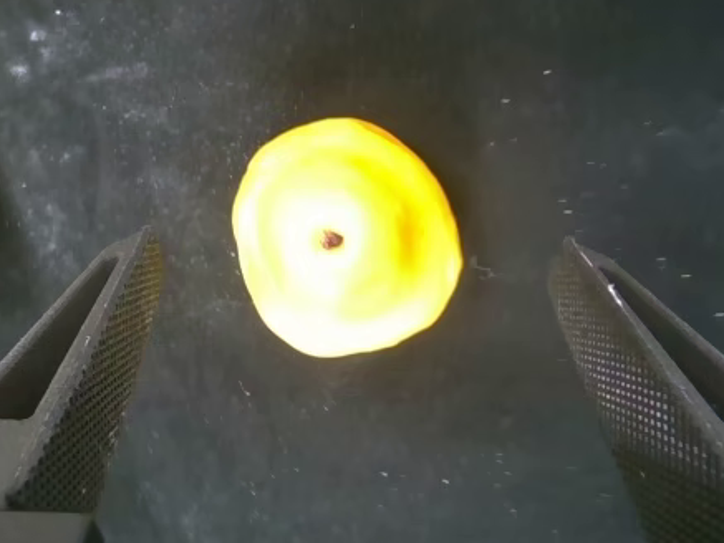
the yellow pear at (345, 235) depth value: 133 mm
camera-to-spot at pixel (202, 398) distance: 201 mm
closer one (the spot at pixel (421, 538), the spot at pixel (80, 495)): the spot at pixel (80, 495)
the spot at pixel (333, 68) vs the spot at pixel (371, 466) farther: the spot at pixel (371, 466)
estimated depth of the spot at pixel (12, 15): 158 mm
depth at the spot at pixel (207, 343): 195 mm
